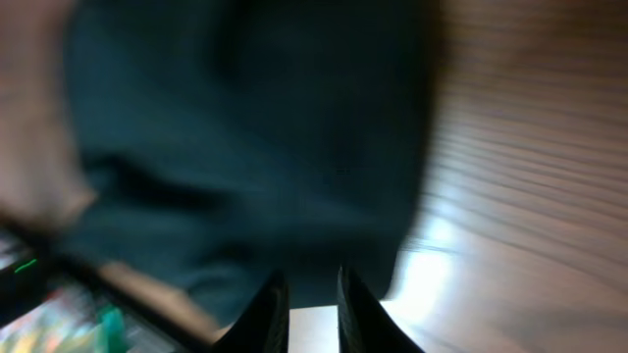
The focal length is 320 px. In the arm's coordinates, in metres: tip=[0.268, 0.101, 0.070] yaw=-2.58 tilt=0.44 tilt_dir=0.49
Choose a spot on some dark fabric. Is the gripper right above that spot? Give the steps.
Dark fabric: pixel (249, 101)
Going straight down, the gripper lands at: (379, 187)
Offset right in the image ≈ -0.077 m
Offset up in the image ≈ 0.038 m
Image right, in the arm's axes = (cos(yaw), sin(yaw)) = (cos(-2.58), sin(-2.58)) = (-0.846, -0.533)
Image up, in the arm's axes = (-sin(yaw), cos(yaw)) = (0.533, -0.846)
Move = offset right × image right + offset up × image up = -0.077 × (-0.846, -0.533) + 0.038 × (0.533, -0.846) = (0.085, 0.009) m
New position = tip + move = (0.268, 0.101) + (0.085, 0.009) = (0.353, 0.110) m
Distance to move = √(0.085² + 0.009²) = 0.085 m
Lined up (within 0.02 m)? 0.085 ≥ 0.02, so no
